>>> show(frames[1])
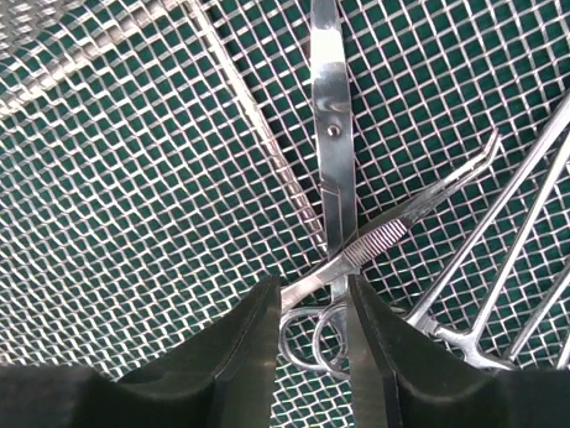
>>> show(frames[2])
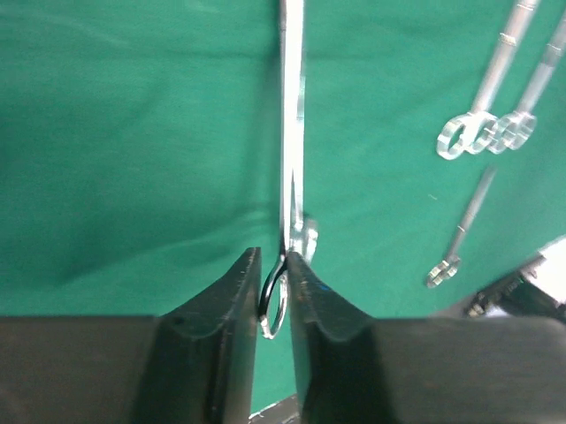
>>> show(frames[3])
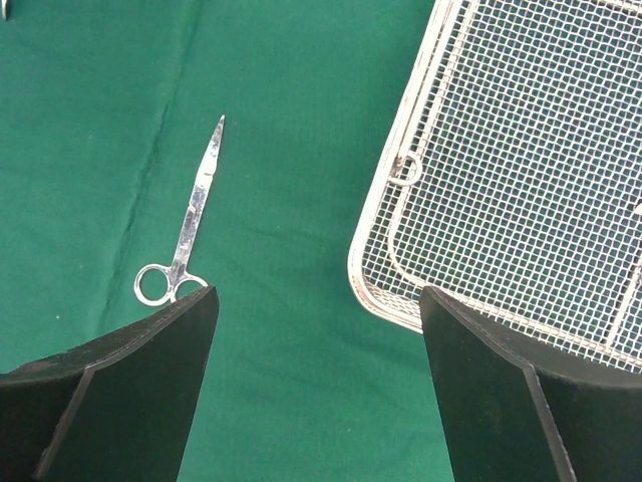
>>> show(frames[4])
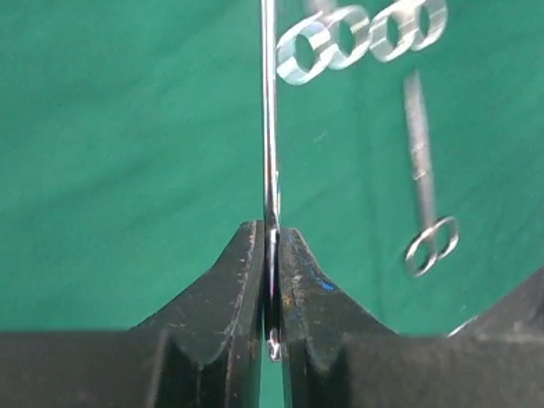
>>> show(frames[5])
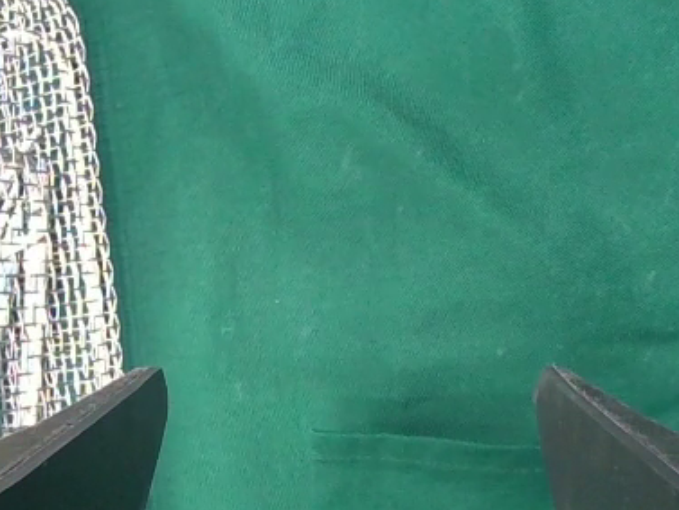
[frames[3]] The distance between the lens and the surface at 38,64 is 10.6 inches.
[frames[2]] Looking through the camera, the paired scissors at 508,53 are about 7.9 inches away.
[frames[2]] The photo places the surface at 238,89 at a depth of 4.9 inches.
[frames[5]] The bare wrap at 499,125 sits 7.8 inches from the camera.
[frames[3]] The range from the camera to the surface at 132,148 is 10.5 inches.
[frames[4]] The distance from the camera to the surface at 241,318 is 3.3 inches.
